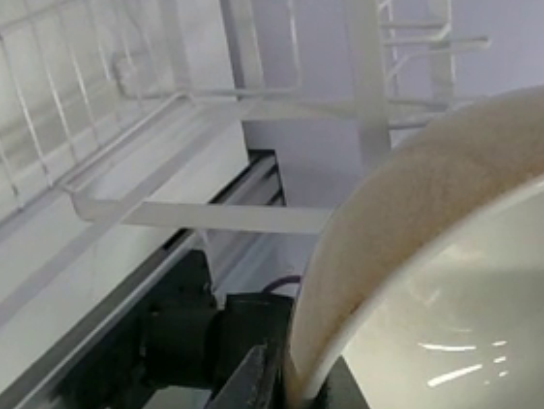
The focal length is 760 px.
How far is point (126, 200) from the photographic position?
0.411 m

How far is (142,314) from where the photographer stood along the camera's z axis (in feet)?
1.911

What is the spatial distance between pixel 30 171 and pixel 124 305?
13.7 centimetres

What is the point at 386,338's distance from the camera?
17.5 cm

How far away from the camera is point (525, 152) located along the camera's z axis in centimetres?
11.2

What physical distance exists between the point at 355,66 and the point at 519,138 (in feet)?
0.716

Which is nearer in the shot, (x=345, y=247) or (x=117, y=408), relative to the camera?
(x=345, y=247)

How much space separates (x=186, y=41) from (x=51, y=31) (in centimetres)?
17.3

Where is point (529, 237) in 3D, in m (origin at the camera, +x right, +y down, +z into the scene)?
(0.061, 0.008, 0.177)

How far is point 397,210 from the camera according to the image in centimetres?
12.0

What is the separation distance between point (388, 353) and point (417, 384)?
12mm

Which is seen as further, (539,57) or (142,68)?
(539,57)

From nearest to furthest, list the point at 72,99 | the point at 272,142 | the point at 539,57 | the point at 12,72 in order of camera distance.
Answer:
1. the point at 12,72
2. the point at 72,99
3. the point at 539,57
4. the point at 272,142

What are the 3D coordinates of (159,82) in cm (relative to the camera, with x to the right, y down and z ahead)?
(-8.6, -9.3, 60.7)

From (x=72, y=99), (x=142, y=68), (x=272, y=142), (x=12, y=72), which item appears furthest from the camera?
(x=272, y=142)

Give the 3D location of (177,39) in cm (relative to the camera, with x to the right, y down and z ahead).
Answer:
(-6.8, -11.9, 57.4)

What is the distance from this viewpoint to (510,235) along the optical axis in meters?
0.176

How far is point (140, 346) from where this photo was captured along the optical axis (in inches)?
22.68

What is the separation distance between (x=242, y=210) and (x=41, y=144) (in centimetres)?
17.9

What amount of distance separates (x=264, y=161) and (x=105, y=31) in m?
0.289

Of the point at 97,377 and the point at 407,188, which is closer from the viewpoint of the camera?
the point at 407,188

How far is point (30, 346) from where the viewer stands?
0.488 metres

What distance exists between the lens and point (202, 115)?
1.821 ft
